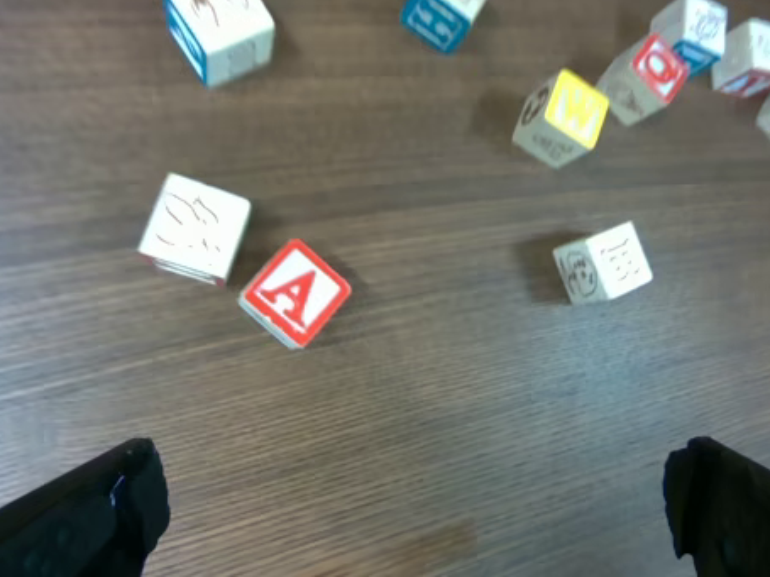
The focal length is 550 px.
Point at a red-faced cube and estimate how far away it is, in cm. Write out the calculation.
Pixel: (297, 291)
Opposite edges: (266, 327), (324, 263)
Size in the image = √((324 − 266)² + (327 − 263)²) = 86 px
Actual size ≈ 3.1 cm
Depth = focal length × actual size / size in the image = 550 × 3.1 / 86 = 19.8 cm
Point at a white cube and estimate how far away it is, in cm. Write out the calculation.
Pixel: (605, 271)
Opposite edges: (564, 280), (642, 252)
Size in the image = √((642 − 564)² + (280 − 252)²) = 83 px
Actual size ≈ 3.8 cm
Depth = focal length × actual size / size in the image = 550 × 3.8 / 83 = 25.2 cm
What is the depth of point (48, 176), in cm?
20.5
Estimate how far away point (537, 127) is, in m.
0.261
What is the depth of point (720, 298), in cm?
31.4
